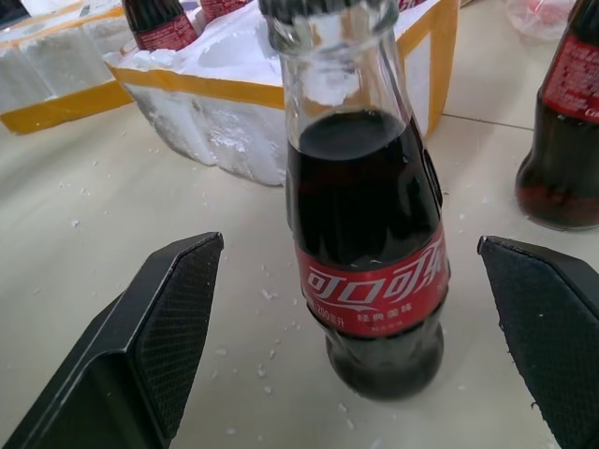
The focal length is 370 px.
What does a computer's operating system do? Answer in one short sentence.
It manages the computer's hardware and lets other programs run.
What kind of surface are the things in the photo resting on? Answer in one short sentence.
They are resting on a smooth, pale surface scattered with small white crumbs.
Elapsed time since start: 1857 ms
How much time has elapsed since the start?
1857 ms
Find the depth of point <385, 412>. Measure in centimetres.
17.0 cm
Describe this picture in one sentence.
Two black gripper fingers are on either side of a glass cola bottle with a red label, with more bottles and white foam packaging edged in yellow tape behind it.
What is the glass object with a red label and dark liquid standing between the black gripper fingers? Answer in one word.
Bottle
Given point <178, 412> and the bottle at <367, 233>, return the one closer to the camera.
Point <178, 412>
